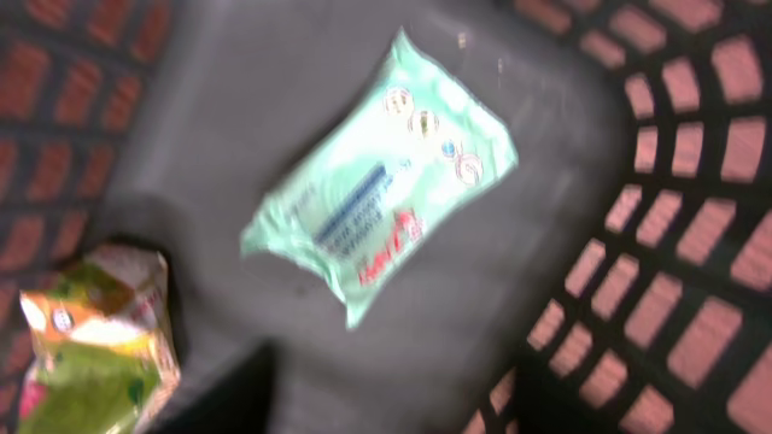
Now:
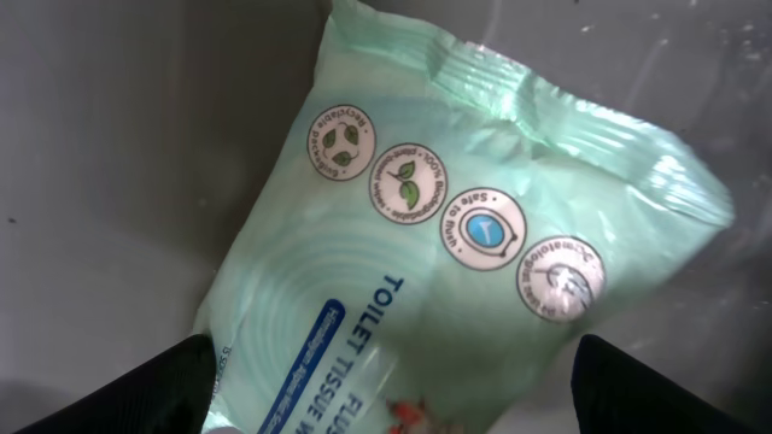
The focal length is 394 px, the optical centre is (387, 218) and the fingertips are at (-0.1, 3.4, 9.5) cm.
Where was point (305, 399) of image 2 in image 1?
[352, 215]
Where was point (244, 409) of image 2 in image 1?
[312, 222]
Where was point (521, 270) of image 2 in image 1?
[457, 163]
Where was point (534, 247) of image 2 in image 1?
[463, 156]
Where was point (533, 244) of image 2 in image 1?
[463, 154]
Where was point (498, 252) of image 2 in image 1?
[451, 155]
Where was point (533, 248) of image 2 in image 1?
[463, 156]
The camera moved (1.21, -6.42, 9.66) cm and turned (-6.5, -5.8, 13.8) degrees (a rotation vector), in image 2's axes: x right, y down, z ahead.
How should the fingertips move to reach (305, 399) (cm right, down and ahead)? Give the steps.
Same point in image 1: (352, 215)
Lens distortion: small
With the camera's turn undone = (352, 215) rotated by (6.5, 5.8, -13.8) degrees = (386, 174)
Shift in y = 174 - 399 = -225 px
Pixels from centre = 174 - 218 = -44 px
Depth = (focal length * move down - pixels from centre * move ahead) / shift = (394 * (-6.42) - (-44) * 9.66) / (-225) = (-2529.48 - (-425.04)) / (-225) = -2104.44 / (-225) = 9.4 cm
Right of the camera = (x - centre x) * depth / focal length = (305 - 387) * 9.4 / 394 = -2.0 cm
Down from the camera = (y - centre y) * depth / focal length = (399 - 218) * 9.4 / 394 = 4.3 cm
From the fingertips = (right, down, depth) - fingertips = (-2.0, 4.3, 9.4) - (-0.1, 3.4, 9.5) = (-1.9, 0.9, -0.1) cm
Between the fingers? yes
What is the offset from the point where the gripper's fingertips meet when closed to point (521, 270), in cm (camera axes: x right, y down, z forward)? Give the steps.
Same point in image 1: (457, 163)
Lens distortion: small
With the camera's turn undone = (457, 163) rotated by (6.5, 5.8, -13.8) degrees = (479, 94)
Shift in y = 94 - 270 = -176 px
Pixels from centre = 94 - 218 = -124 px
Depth = (focal length * move down - pixels from centre * move ahead) / shift = (394 * (-6.42) - (-124) * 9.66) / (-176) = (-2529.48 - (-1197.84)) / (-176) = -1331.64 / (-176) = 7.6 cm
Right of the camera = (x - centre x) * depth / focal length = (521 - 387) * 7.6 / 394 = 2.6 cm
Down from the camera = (y - centre y) * depth / focal length = (270 - 218) * 7.6 / 394 = 1.0 cm
From the fingertips = (right, down, depth) - fingertips = (2.6, 1.0, 7.6) - (-0.1, 3.4, 9.5) = (2.7, -2.4, -1.9) cm
Between the fingers? no
